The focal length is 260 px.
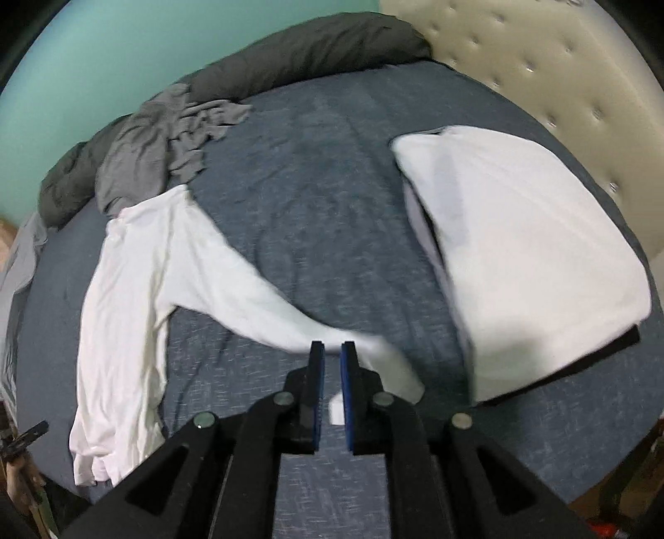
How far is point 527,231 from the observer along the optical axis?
6.86 inches

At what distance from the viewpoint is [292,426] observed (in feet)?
0.236

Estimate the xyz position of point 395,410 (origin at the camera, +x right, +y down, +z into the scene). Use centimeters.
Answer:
(2.0, 4.0, 7.3)

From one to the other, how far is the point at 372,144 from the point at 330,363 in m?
0.380

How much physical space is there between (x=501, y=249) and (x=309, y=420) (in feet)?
0.649

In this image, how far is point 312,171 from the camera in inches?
16.23

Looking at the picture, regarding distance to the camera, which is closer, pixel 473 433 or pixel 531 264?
pixel 473 433

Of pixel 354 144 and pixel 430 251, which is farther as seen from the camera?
pixel 354 144

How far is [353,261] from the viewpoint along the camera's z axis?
12.56 inches

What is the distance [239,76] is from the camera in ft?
1.796

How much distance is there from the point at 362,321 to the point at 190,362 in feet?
0.799

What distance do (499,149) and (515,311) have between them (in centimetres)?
21.3

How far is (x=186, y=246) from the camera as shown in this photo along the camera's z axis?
38.7 cm

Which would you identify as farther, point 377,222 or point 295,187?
point 295,187

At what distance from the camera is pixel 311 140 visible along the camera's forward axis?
0.459 m

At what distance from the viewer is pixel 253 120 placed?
56.6 cm

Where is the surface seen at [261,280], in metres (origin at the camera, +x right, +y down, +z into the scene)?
(-0.095, -0.005, 0.332)

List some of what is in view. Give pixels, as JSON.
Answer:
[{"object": "cream headboard", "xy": [539, 62]}]
